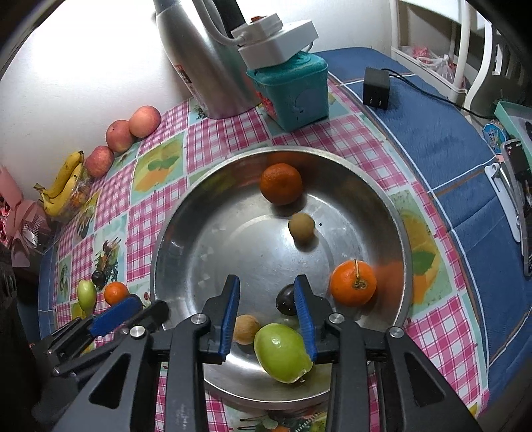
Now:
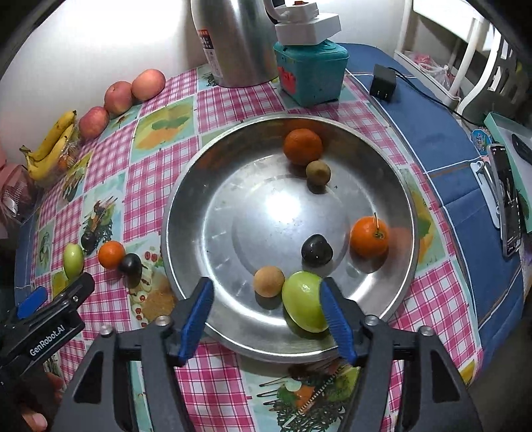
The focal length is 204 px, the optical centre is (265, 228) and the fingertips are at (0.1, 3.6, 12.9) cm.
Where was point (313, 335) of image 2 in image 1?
[287, 385]
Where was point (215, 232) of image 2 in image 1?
[201, 278]
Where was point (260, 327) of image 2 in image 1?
[238, 372]
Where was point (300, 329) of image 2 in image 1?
[274, 379]
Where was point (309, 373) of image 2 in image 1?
[285, 415]
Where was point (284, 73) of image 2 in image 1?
[262, 98]
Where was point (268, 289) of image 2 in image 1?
[243, 338]
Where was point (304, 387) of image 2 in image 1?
[280, 427]
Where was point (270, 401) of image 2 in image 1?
out of view
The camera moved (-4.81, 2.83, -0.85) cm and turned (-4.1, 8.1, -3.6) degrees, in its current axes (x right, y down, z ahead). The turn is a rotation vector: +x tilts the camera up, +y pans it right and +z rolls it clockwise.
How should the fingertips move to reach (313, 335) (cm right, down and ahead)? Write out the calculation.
Match in image 1: (287, 385)
Lens distortion: noticeable, but triangulation still works here
With the camera's turn undone = (287, 385) rotated by (4.1, -8.1, 3.6) degrees = (249, 363)
Shift in x = 249 − 313 = -64 px
Pixels from centre = 249 − 265 = -16 px
Depth = (focal length × move right − pixels from centre × move ahead) / shift = (204 × (-4.81) − (-16) × (-0.85)) / (-64) = (-981.24 − 13.6) / (-64) = -994.84 / (-64) = 15.5 cm
Right of the camera ≈ 4.2 cm
Down from the camera ≈ 9.2 cm
From the fingertips = (right, down, depth) − fingertips = (4.2, 9.2, 15.5) − (0.1, 3.6, 12.9) = (4.1, 5.6, 2.6) cm
Would the fingertips close on that exact spot? no
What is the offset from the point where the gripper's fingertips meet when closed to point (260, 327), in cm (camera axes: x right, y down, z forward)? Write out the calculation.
Match in image 1: (238, 372)
Lens distortion: too large to triangulate
Depth by eye ≈ 16.2 cm
Right of the camera ≈ -0.4 cm
Down from the camera ≈ 8.6 cm
From the fingertips = (right, down, depth) − fingertips = (-0.4, 8.6, 16.2) − (0.1, 3.6, 12.9) = (-0.5, 5.0, 3.3) cm
Would the fingertips close on that exact spot? no
